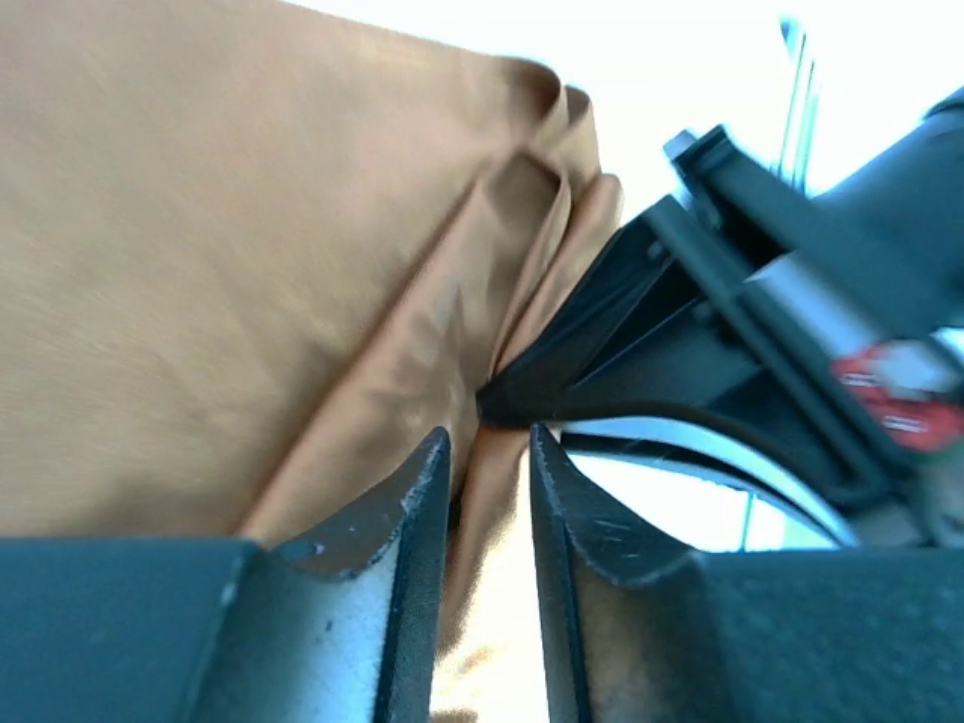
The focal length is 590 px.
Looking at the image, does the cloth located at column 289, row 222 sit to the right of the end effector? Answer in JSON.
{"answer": false}
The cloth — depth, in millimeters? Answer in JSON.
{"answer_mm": 155}
